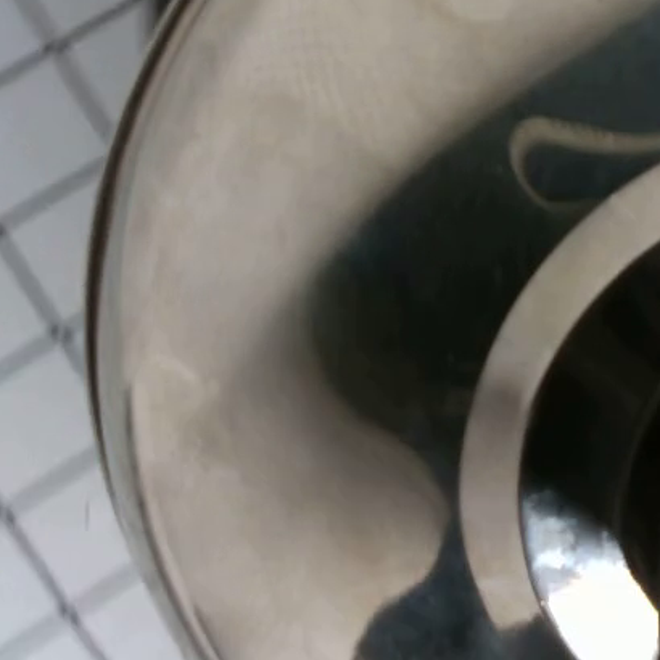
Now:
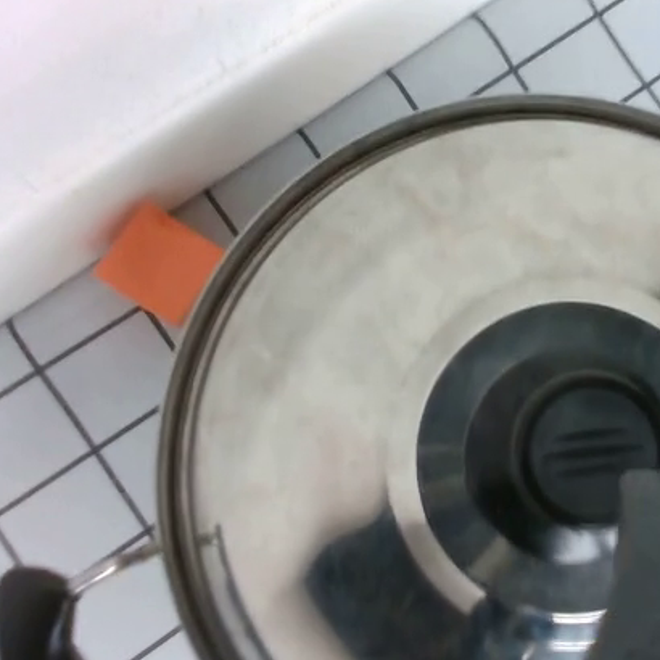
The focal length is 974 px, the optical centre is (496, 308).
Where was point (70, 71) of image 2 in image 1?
out of view
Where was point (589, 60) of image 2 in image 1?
out of view
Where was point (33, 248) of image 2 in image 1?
out of view
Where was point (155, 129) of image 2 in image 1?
out of view
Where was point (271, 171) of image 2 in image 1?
out of view
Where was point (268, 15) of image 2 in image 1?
out of view
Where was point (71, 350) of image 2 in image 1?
out of view
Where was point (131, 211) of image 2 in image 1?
out of view
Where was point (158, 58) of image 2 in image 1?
out of view
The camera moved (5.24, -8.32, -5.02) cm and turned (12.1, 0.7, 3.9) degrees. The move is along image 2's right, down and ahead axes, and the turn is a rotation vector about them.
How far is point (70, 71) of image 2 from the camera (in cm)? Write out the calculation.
Match in image 1: out of view, so can't triangulate
Depth by eye ≈ 25.0 cm
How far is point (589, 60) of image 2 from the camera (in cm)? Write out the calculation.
Match in image 1: out of view, so can't triangulate
Depth by eye ≈ 41.5 cm
